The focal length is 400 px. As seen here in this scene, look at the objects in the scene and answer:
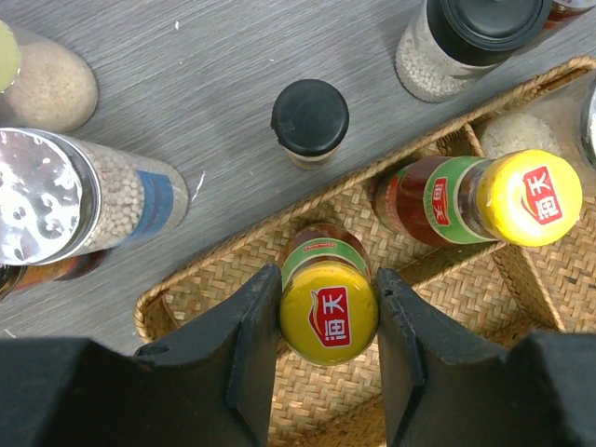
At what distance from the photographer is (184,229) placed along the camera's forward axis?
324 mm

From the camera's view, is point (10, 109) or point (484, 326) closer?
point (10, 109)

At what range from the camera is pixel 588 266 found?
31.4cm

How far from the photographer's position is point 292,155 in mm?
241

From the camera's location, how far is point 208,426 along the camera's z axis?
0.215 ft

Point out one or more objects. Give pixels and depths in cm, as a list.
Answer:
- dark sauce bottle (327, 280): 12.6 cm
- small black-capped bottle (309, 115): 21.2 cm
- woven tray (219, 280): 32.4 cm

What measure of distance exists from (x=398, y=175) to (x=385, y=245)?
0.291ft

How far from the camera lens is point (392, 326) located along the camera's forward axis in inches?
3.85

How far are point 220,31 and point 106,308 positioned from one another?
0.23m

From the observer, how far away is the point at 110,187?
0.20 metres

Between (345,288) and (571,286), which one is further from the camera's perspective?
(571,286)

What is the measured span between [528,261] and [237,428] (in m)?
0.24

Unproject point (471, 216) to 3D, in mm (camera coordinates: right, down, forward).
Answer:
(67, -3, 149)

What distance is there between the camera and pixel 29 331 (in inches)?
13.07

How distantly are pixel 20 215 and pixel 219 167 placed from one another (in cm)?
16.1

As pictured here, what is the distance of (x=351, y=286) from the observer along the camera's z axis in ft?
0.41

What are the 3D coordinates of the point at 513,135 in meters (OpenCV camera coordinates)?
(0.148, -0.061, 0.264)

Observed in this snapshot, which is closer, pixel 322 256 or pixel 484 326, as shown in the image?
pixel 322 256
